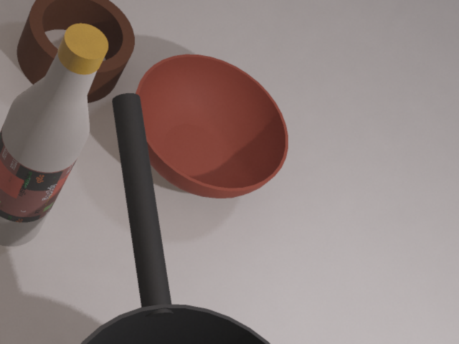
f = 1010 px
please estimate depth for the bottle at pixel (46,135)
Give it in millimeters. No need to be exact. 711 millimetres
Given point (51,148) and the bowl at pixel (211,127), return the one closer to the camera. Point (51,148)
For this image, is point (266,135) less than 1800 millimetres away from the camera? Yes
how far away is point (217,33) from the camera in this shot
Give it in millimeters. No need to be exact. 1059 millimetres
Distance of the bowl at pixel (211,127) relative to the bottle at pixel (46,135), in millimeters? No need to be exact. 289 millimetres
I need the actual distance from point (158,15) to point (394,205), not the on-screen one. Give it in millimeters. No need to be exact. 310 millimetres
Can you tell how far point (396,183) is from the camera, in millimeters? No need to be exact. 1045 millimetres
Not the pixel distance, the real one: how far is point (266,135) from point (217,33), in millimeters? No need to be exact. 152 millimetres
